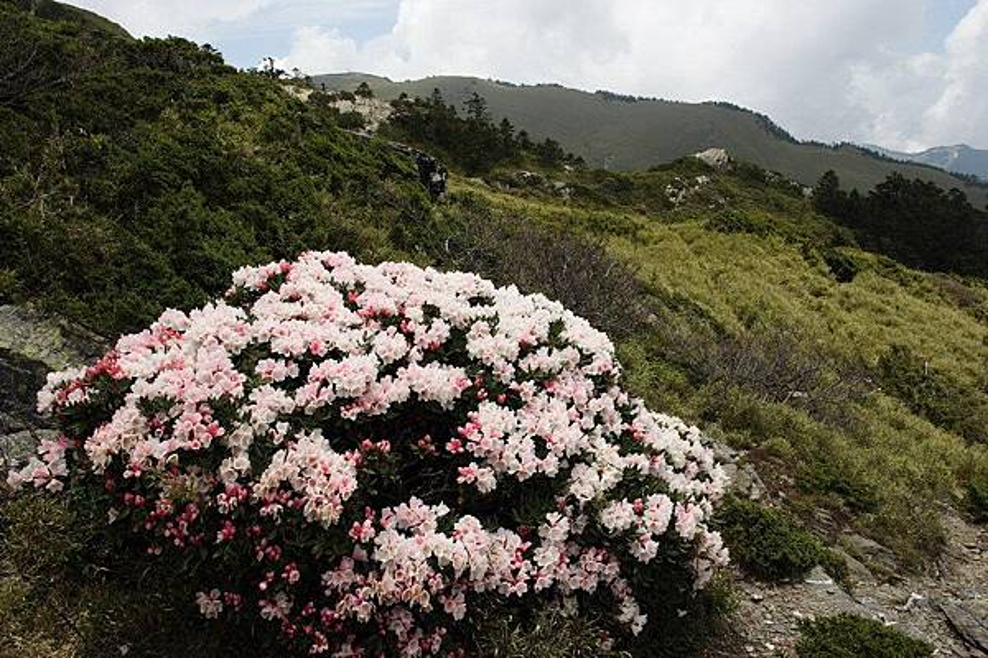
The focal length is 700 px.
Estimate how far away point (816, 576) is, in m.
6.23
